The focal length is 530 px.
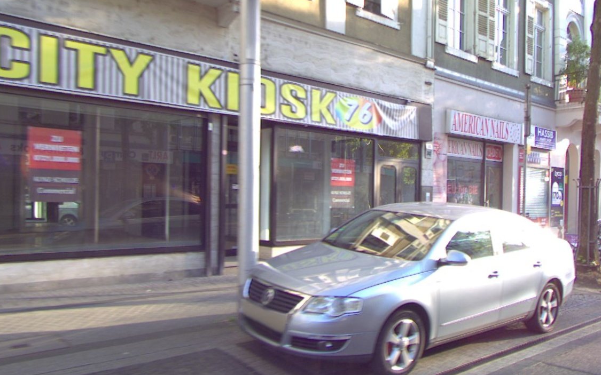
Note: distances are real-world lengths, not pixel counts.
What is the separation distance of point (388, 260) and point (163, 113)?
557 centimetres

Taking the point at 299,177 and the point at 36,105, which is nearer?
the point at 36,105

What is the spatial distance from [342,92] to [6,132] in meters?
7.98

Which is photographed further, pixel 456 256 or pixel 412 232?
pixel 412 232

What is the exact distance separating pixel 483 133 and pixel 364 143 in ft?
11.0

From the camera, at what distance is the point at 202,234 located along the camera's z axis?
8.71 m

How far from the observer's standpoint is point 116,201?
44.7 ft

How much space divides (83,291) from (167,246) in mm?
1513

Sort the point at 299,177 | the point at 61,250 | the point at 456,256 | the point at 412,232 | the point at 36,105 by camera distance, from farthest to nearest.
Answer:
the point at 299,177 > the point at 36,105 > the point at 61,250 > the point at 412,232 > the point at 456,256

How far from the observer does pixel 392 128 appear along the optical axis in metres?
11.7

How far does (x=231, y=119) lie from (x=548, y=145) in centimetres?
1191

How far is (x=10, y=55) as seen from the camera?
684cm

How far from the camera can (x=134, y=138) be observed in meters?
13.9

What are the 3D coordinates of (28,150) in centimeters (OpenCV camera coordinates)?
(-365, -48, 710)

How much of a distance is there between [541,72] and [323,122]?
11035mm

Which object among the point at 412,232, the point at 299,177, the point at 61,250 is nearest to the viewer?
the point at 412,232

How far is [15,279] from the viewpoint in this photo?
274 inches

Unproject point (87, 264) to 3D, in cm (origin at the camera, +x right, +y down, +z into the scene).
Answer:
(-306, 106, 758)

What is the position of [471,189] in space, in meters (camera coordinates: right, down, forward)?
(4.87, 0.05, 15.13)

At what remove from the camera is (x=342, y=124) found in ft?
35.3

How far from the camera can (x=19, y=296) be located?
6727 mm

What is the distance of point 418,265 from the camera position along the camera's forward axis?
4865 mm

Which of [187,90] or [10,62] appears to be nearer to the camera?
[10,62]
